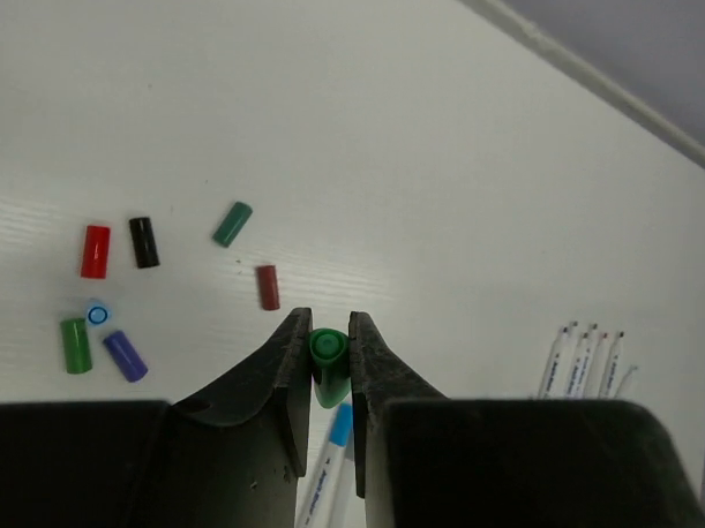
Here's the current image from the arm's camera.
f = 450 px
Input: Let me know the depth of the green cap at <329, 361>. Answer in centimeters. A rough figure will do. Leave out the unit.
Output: 12
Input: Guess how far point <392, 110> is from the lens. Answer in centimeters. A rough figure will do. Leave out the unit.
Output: 36
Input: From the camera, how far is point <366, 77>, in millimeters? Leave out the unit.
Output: 349
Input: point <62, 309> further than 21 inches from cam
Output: no
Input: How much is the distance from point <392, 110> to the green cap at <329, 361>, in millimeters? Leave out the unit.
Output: 286
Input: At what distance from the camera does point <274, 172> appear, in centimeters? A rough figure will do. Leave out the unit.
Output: 31
